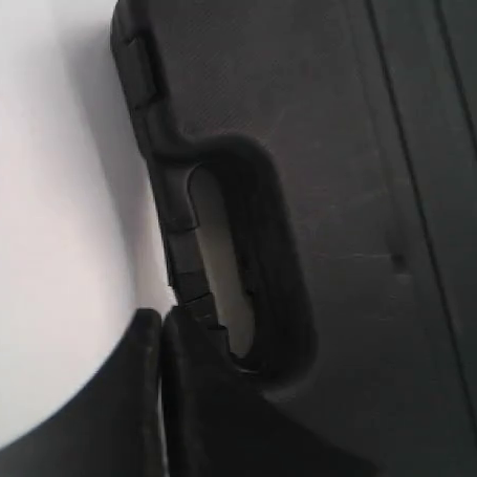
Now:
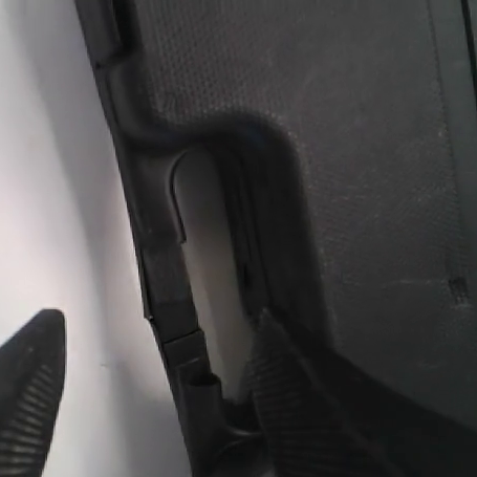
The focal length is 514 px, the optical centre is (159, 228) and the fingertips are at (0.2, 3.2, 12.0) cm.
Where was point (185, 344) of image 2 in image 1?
[200, 303]
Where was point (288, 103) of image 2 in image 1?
[268, 131]
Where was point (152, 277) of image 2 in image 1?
[175, 253]
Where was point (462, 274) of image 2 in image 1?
[402, 252]
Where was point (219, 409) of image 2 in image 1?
[227, 351]
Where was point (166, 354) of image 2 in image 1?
[186, 311]
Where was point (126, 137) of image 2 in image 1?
[157, 154]
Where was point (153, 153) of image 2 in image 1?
[176, 165]
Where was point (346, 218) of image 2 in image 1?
[313, 208]
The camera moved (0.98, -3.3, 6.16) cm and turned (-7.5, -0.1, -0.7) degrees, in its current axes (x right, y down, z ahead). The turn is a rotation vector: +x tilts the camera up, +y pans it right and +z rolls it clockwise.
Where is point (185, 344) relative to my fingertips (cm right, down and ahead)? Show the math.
Match in image 1: (200, 303)
Lens distortion: small
Without the rotation = (200, 303) rotated by (7.5, 0.1, 0.7) degrees = (200, 236)
Shift in y = 236 - 344 = -108 px
Pixels from centre = 236 - 228 = 8 px
Depth = (focal length · move down - pixels from centre · move ahead) / shift = (514 · (-3.3) - 8 · 6.16) / (-108) = (-1696.2 - 49.28) / (-108) = -1745.48 / (-108) = 16.2 cm
Right of the camera = (x - centre x) · depth / focal length = (185 - 159) · 16.2 / 514 = 0.8 cm
Down from the camera = (y - centre y) · depth / focal length = (344 - 228) · 16.2 / 514 = 3.7 cm
From the fingertips = (right, down, depth) - fingertips = (0.8, 3.7, 16.2) - (0.2, 3.2, 12.0) = (0.6, 0.5, 4.2) cm
Between the fingers? no
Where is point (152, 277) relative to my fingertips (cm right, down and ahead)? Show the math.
Match in image 1: (175, 253)
Lens distortion: small
Without the rotation = (175, 253) rotated by (7.5, 0.1, 0.7) degrees = (176, 186)
Shift in y = 186 - 277 = -91 px
Pixels from centre = 186 - 228 = -42 px
Depth = (focal length · move down - pixels from centre · move ahead) / shift = (514 · (-3.3) - (-42) · 6.16) / (-91) = (-1696.2 - (-258.72)) / (-91) = -1437.48 / (-91) = 15.8 cm
Right of the camera = (x - centre x) · depth / focal length = (152 - 159) · 15.8 / 514 = -0.2 cm
Down from the camera = (y - centre y) · depth / focal length = (277 - 228) · 15.8 / 514 = 1.5 cm
From the fingertips = (right, down, depth) - fingertips = (-0.2, 1.5, 15.8) - (0.2, 3.2, 12.0) = (-0.4, -1.7, 3.8) cm
Between the fingers? no
